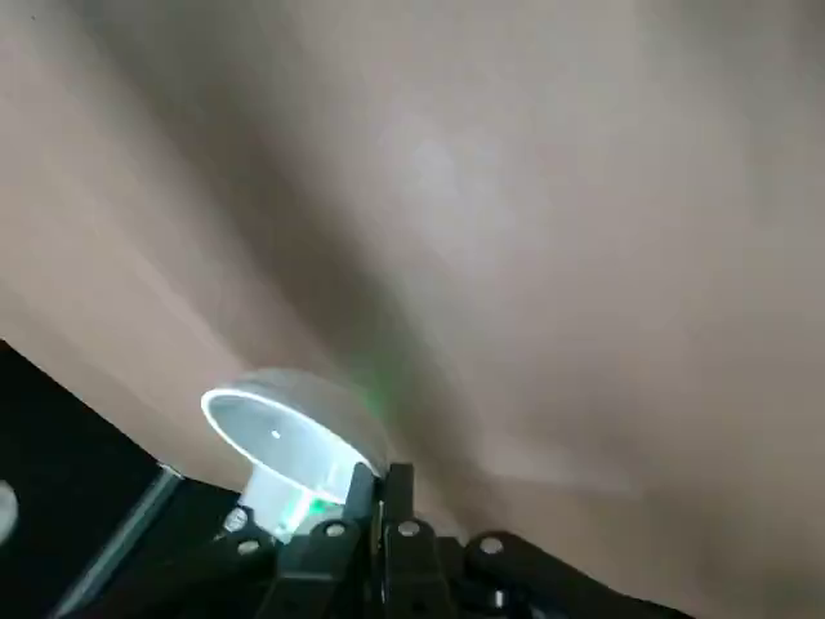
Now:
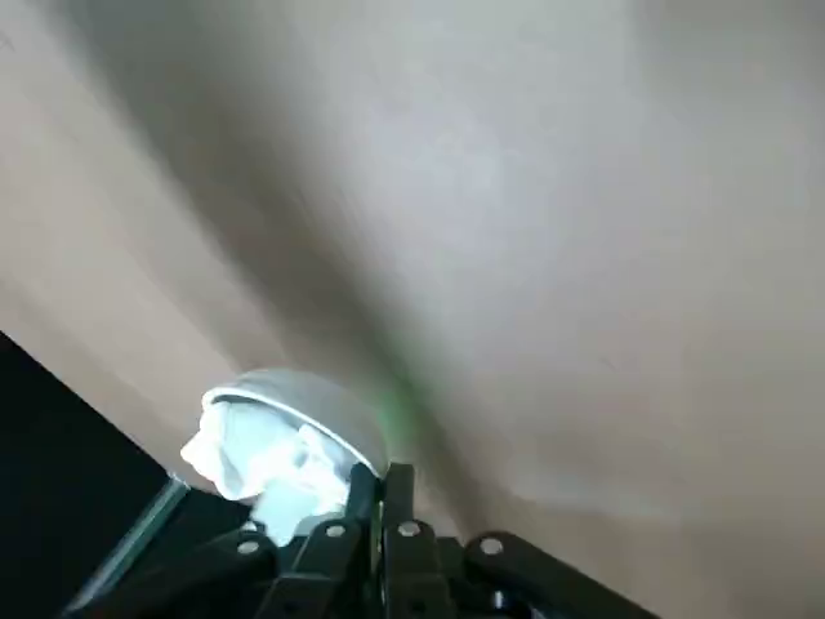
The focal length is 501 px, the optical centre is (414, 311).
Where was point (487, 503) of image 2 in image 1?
[471, 481]
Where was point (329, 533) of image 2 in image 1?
on the gripper
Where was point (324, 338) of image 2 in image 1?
[306, 324]
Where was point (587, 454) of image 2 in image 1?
[562, 429]
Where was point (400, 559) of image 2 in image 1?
on the gripper
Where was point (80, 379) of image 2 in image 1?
[68, 373]
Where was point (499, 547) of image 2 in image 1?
on the gripper
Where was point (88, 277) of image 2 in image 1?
[71, 270]
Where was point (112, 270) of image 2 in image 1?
[95, 262]
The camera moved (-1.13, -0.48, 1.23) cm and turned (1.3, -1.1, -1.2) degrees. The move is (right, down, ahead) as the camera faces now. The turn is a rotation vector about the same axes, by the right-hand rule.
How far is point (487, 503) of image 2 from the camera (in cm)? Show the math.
Match in image 1: (471, 481)
Lens distortion: small
With the camera's turn undone = (471, 481) rotated by (-1.3, 1.1, 1.2) degrees = (478, 495)
Disparity in x = 478 − 487 = -9 px, too small to triangulate
Estimated depth ≈ 60.1 cm
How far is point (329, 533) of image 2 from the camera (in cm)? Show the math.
Match in image 1: it moves with the camera, so can't triangulate
Estimated depth ≈ 10.6 cm
